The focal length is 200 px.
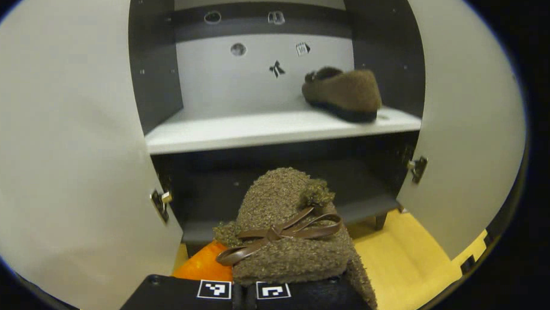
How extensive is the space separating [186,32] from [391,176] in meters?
0.62

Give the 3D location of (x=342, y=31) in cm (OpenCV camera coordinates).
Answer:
(21.1, -39.5, 41.9)

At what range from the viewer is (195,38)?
0.36m

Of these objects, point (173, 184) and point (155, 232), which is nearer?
point (155, 232)

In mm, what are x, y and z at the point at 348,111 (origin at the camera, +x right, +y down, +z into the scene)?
(107, -69, 253)

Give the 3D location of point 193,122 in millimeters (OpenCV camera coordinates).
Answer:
(-137, -61, 297)

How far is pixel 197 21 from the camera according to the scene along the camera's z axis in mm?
337

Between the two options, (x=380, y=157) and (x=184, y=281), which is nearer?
(x=184, y=281)

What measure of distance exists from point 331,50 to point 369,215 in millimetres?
475

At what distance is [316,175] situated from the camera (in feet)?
1.49

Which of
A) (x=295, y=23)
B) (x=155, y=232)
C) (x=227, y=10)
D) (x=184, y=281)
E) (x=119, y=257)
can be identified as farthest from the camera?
(x=295, y=23)

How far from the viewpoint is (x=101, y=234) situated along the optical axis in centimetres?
9.8

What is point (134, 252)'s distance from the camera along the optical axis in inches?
5.43

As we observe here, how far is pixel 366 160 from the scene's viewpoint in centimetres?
46.5

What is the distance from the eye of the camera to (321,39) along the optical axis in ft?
1.40

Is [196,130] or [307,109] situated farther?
[307,109]

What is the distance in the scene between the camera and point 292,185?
14.8 cm

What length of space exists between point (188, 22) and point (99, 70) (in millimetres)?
372

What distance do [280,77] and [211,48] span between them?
199mm

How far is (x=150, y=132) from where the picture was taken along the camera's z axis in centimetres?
25.4

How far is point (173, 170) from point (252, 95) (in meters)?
0.29

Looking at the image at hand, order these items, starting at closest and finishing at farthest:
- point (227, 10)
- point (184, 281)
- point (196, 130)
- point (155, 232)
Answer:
1. point (184, 281)
2. point (155, 232)
3. point (196, 130)
4. point (227, 10)

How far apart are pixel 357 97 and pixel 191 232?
370mm
